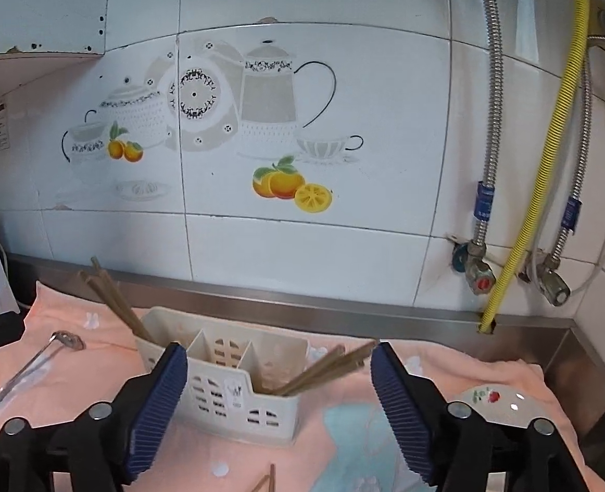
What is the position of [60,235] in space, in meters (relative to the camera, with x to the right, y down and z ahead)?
(-0.447, -0.027, 0.471)

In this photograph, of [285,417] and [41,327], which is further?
[41,327]

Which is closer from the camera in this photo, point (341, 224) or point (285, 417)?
point (285, 417)

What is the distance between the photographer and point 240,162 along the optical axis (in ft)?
1.26

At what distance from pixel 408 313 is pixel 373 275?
75mm

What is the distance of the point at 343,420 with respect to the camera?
15.05 inches

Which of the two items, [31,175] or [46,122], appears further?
[31,175]

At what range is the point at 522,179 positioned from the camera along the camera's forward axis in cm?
33.7

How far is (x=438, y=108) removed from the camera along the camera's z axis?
325 millimetres

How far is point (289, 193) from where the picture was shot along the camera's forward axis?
0.39 meters

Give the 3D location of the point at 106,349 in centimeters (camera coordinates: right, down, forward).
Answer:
(-32.7, 17.2, 44.5)

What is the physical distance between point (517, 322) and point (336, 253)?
0.31 m

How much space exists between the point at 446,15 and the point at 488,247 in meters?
0.30

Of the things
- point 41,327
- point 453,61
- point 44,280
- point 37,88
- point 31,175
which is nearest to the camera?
point 453,61

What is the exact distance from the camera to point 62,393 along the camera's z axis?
0.34m

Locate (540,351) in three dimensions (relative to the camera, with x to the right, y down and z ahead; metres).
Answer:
(0.404, 0.166, 0.407)

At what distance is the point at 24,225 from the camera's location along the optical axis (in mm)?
475

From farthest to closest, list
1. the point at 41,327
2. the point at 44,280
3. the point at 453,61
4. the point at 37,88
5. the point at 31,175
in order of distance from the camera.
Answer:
the point at 44,280
the point at 41,327
the point at 31,175
the point at 37,88
the point at 453,61

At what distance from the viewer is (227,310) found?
1.472 feet

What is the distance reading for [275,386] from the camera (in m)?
0.34

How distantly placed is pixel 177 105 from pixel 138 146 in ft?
0.28

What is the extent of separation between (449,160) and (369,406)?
1.117ft

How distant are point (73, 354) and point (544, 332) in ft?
2.56
